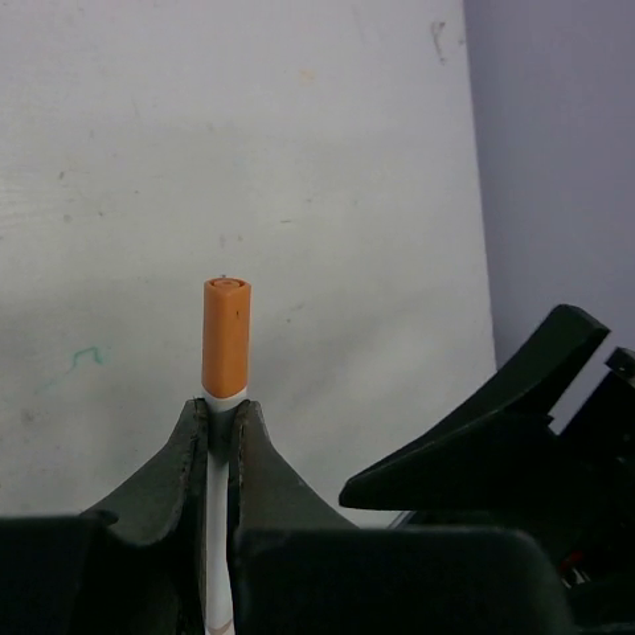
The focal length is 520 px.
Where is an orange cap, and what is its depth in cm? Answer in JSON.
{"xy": [222, 353], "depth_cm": 12.5}
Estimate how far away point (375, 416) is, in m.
0.434
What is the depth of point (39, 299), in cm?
21.9
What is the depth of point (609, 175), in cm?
58.3
